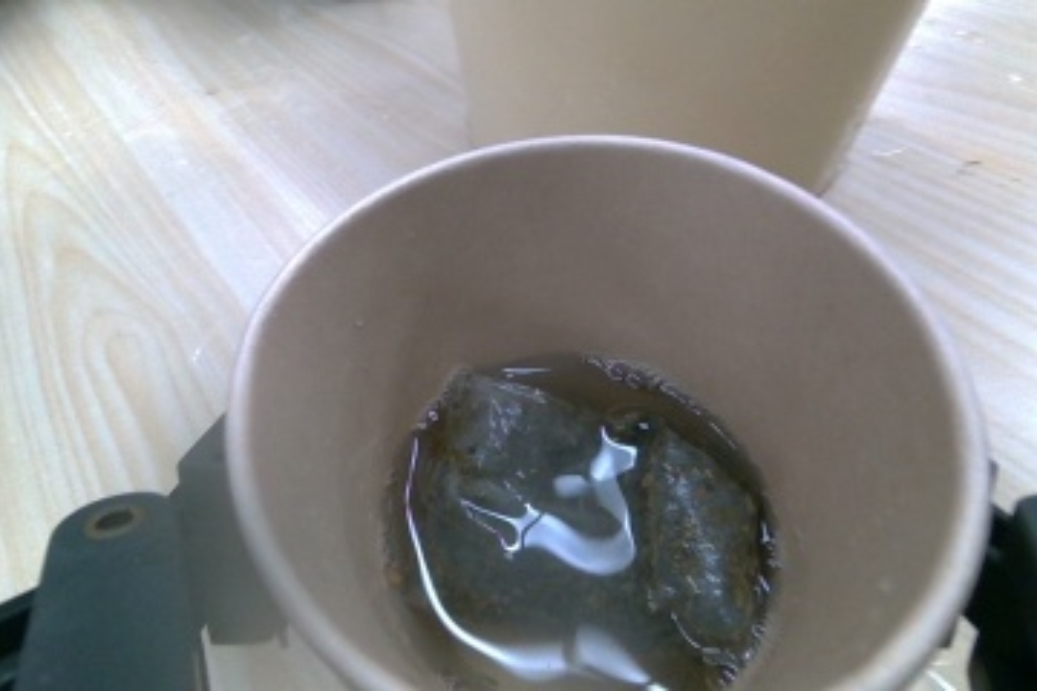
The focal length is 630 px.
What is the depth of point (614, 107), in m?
0.161
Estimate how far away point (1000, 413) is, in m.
0.150
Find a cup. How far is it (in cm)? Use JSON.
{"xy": [747, 79], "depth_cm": 15.0}
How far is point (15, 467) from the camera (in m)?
0.161
